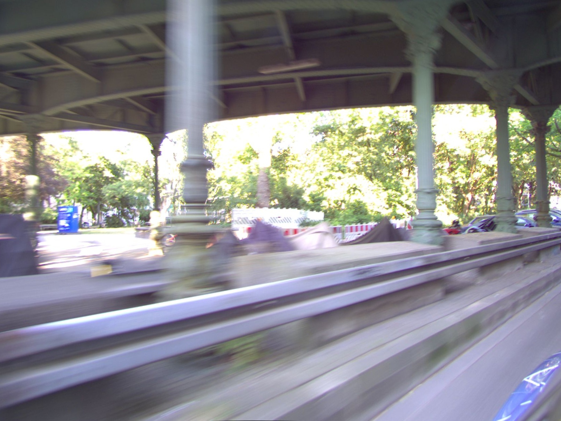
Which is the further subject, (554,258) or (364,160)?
(364,160)

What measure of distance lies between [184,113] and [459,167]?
38.1m

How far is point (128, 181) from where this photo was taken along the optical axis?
41.8m

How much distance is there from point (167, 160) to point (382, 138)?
98.8 ft

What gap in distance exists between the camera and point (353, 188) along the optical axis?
24354mm

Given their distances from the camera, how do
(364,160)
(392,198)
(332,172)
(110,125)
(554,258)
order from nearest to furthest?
(554,258) → (110,125) → (332,172) → (364,160) → (392,198)

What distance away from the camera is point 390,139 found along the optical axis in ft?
98.1

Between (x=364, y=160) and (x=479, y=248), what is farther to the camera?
(x=364, y=160)

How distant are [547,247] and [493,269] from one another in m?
4.16

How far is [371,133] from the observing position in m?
26.5

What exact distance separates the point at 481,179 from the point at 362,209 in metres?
22.9

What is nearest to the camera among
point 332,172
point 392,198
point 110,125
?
point 110,125

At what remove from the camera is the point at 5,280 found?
8102 mm

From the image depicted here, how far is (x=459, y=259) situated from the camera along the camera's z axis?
4.98m

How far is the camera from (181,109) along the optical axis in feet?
8.43

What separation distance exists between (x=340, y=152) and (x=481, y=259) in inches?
826

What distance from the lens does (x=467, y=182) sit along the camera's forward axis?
3989 centimetres

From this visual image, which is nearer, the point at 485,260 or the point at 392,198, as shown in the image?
the point at 485,260

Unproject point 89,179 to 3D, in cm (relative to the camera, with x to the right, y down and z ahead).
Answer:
(-2630, -404, 4615)

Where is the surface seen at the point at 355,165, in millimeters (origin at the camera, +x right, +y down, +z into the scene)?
(5748, -3347, 27534)

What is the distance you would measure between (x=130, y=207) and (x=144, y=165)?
545 inches

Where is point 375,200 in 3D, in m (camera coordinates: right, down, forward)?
(7.04, -0.71, 26.51)

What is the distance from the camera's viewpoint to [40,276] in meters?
8.84
